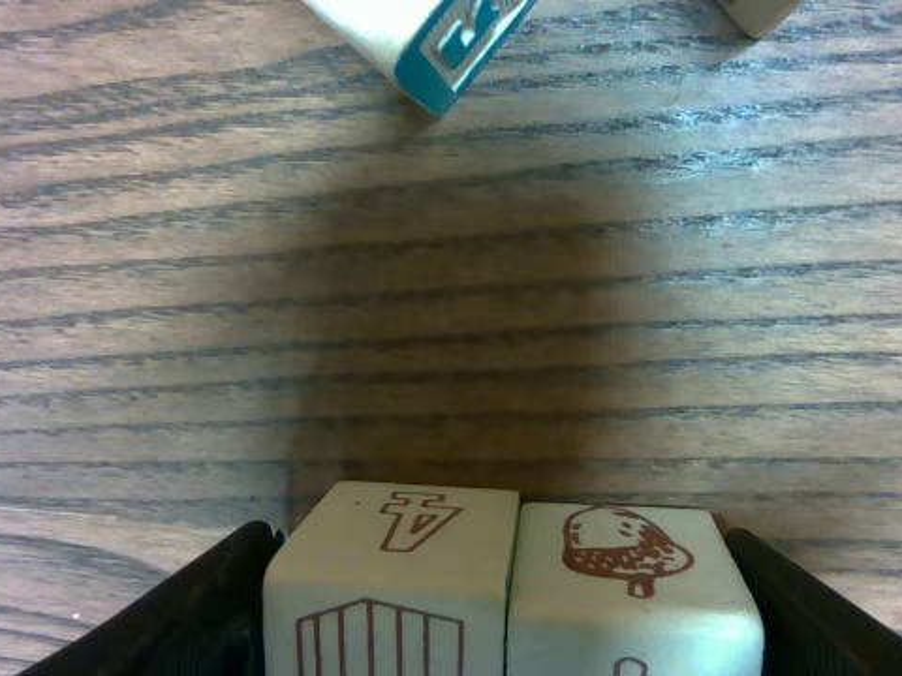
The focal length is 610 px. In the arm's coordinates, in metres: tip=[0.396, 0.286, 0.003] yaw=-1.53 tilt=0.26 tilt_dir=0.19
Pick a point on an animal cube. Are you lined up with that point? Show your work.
Animal cube: at (388, 575)
Spot straight below the gripper: (511, 559)
Gap right in the picture: about -0.015 m
Gap up in the picture: about 0.009 m (as if seen from straight overhead; perspective puts the point's pixel below the landing spot)
Picture right, in the arm's axes = (cos(yaw), sin(yaw)) = (cos(-1.53), sin(-1.53)) = (0.041, -0.999)
Picture up, in the arm's axes = (-sin(yaw), cos(yaw)) = (0.999, 0.041)
Move = gap right * picture right + gap up * picture up = -0.015 * (0.041, -0.999) + 0.009 * (0.999, 0.041) = (0.008, 0.015) m
New position = tip + move = (0.396, 0.286) + (0.008, 0.015) = (0.404, 0.301) m
Distance to move = sqrt(0.008^2 + 0.015^2) = 0.017 m
Lined up (within 0.02 m)? 0.017 < 0.02, so yes
